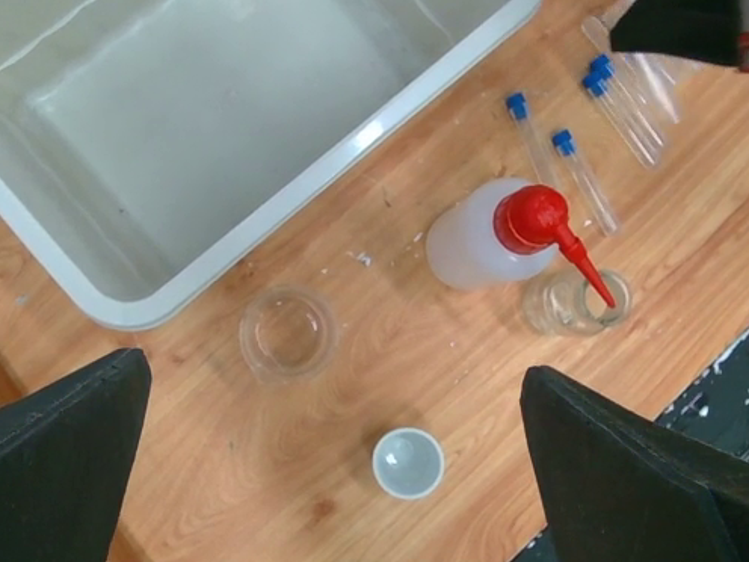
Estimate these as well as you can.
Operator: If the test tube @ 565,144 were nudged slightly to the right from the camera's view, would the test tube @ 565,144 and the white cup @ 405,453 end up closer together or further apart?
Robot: Further apart
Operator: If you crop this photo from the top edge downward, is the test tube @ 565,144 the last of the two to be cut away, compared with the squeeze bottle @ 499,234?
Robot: No
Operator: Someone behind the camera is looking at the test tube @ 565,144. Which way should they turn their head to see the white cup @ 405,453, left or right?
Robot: Left
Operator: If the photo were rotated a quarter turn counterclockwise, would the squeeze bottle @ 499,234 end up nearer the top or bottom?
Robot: Top
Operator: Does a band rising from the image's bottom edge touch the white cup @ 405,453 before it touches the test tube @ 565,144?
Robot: Yes
